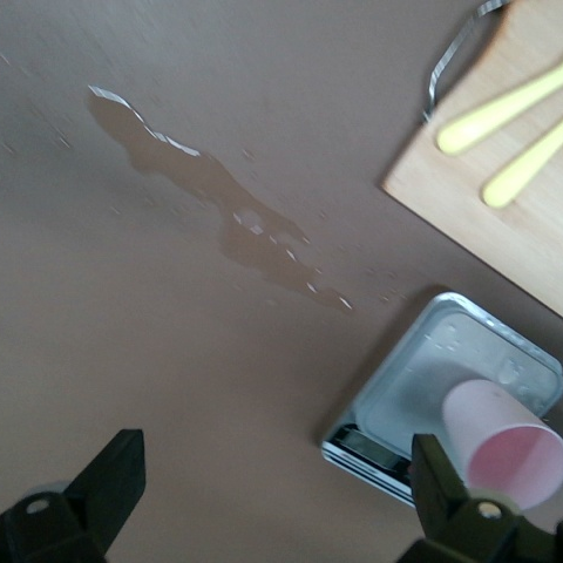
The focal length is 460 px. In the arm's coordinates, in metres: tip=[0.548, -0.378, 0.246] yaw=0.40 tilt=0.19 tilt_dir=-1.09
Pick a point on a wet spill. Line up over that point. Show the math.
Wet spill: at (258, 237)
Spot straight below the gripper: (291, 279)
Gap right in the picture: about -0.027 m
Gap up in the picture: about 0.038 m
Picture right, in the arm's axes = (cos(yaw), sin(yaw)) = (cos(0.40), sin(0.40)) = (0.921, 0.389)
Picture up, in the arm's axes = (-sin(yaw), cos(yaw)) = (-0.389, 0.921)
Move = gap right * picture right + gap up * picture up = -0.027 * (0.921, 0.389) + 0.038 * (-0.389, 0.921) = (-0.040, 0.024) m
Target = tip + move = (0.548, -0.378) + (-0.040, 0.024) = (0.508, -0.354) m
Distance to move = sqrt((-0.040)^2 + 0.024^2) = 0.047 m
Lined up before the move (within 0.02 m)? 0.047 >= 0.02, so no
